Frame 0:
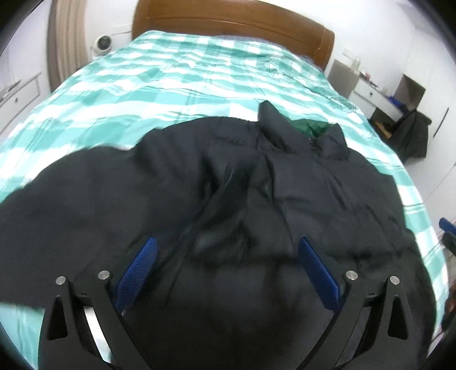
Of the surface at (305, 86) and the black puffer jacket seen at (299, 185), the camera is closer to the black puffer jacket seen at (299, 185).
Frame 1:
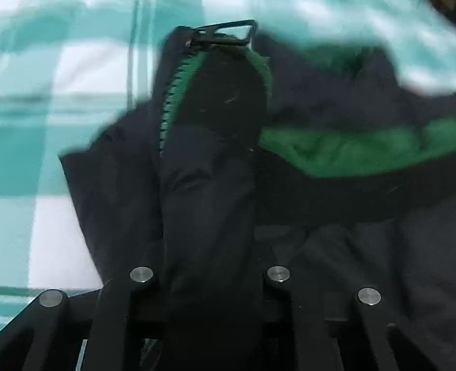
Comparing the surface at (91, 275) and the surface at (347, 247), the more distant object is the surface at (347, 247).
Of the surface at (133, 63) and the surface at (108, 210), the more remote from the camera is the surface at (133, 63).
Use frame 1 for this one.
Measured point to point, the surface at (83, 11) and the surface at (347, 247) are 39.2cm apart.
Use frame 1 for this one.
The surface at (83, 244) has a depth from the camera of 20.0cm.
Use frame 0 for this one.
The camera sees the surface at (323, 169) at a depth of 24.3cm.
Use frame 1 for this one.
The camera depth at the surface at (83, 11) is 29.6cm.
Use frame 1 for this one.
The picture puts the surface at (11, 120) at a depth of 21.5cm.
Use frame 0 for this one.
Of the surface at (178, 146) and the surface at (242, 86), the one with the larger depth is the surface at (242, 86).
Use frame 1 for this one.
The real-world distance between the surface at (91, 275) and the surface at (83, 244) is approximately 2.5cm.
